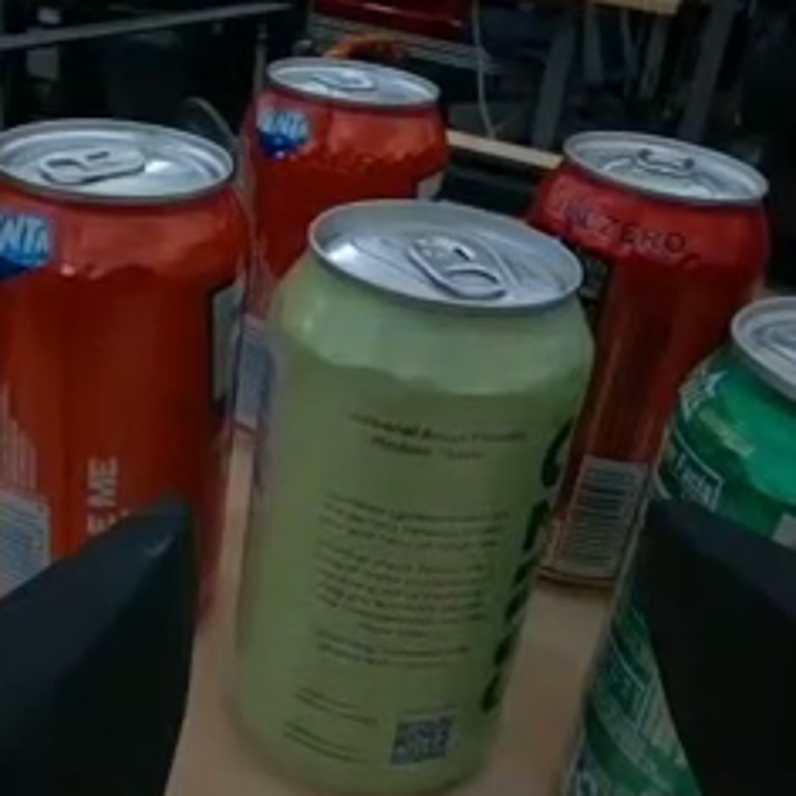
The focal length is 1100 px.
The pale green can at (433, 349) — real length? The real-world length of the pale green can at (433, 349) comes to approximately 0.131 meters.
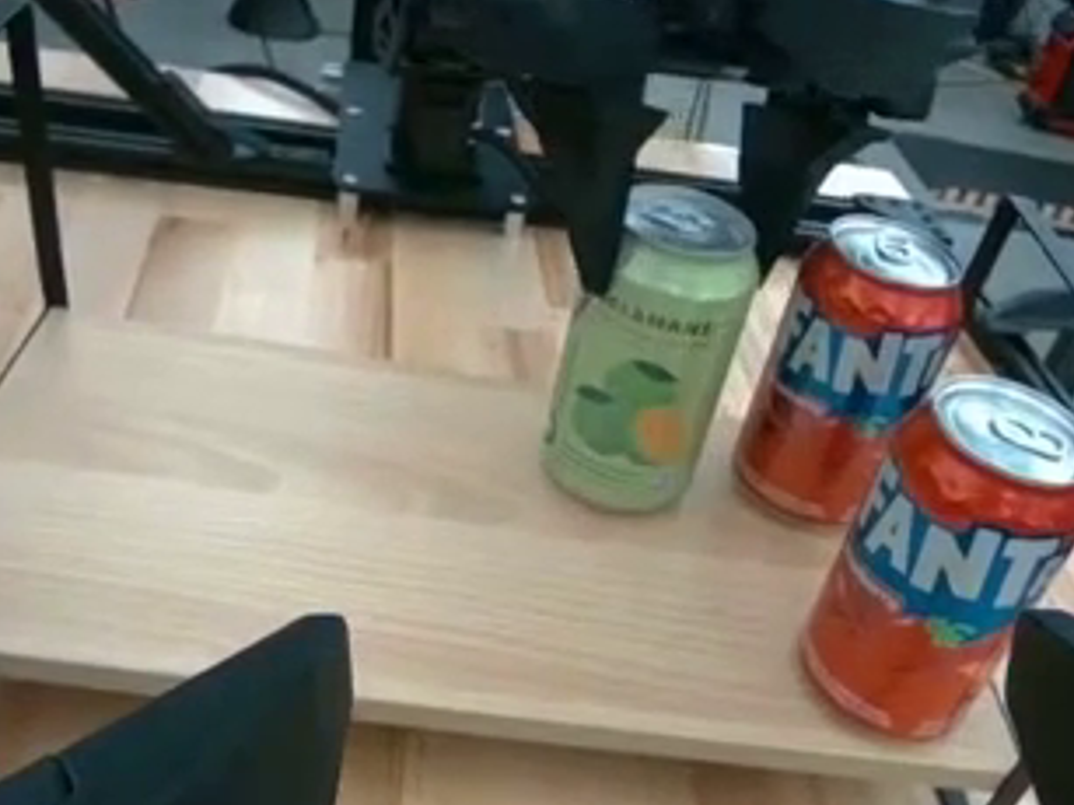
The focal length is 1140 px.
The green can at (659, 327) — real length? The real-world length of the green can at (659, 327) comes to approximately 0.131 meters.
